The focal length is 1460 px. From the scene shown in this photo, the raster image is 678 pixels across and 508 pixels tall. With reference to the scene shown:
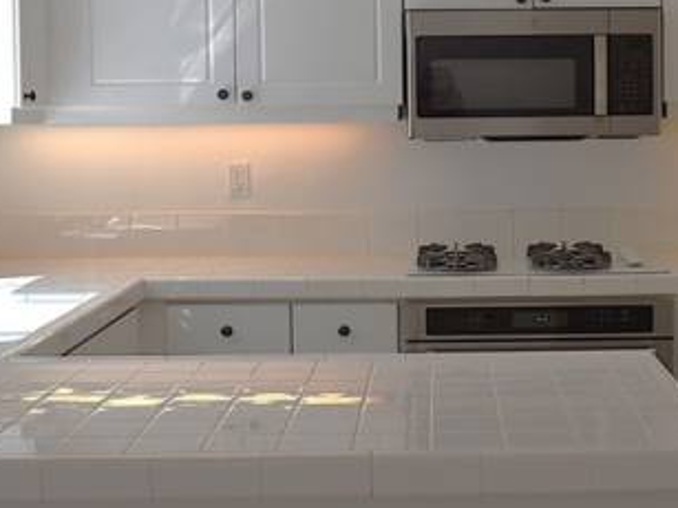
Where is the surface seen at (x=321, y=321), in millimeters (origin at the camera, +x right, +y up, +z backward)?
(-46, -187, -4121)

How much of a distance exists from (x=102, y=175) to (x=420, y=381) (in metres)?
2.50

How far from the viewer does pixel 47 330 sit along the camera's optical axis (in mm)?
3230

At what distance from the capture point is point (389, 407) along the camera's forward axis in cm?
228

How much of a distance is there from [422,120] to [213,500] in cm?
229

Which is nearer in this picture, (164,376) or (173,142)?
(164,376)

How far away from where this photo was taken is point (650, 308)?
4.03m

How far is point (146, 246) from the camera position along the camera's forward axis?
4774 mm

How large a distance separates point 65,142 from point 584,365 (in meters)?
2.60

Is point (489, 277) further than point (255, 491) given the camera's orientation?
Yes

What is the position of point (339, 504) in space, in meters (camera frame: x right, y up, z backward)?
(0.00, -0.35, -2.09)

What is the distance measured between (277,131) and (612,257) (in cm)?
116

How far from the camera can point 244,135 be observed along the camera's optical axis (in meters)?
4.72

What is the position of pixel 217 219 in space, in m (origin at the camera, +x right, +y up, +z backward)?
(-0.38, 0.11, -4.74)

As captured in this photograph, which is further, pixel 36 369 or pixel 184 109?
pixel 184 109

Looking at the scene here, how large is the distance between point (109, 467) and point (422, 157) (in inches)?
108

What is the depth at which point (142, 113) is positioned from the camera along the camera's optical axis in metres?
4.36

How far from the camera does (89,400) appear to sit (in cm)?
238

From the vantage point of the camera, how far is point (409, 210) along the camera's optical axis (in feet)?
15.3

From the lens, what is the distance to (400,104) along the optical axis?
4299mm

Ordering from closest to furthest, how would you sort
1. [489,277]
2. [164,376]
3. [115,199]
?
[164,376] < [489,277] < [115,199]

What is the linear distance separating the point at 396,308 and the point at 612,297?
603 mm

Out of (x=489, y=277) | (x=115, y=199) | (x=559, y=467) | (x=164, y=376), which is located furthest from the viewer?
(x=115, y=199)
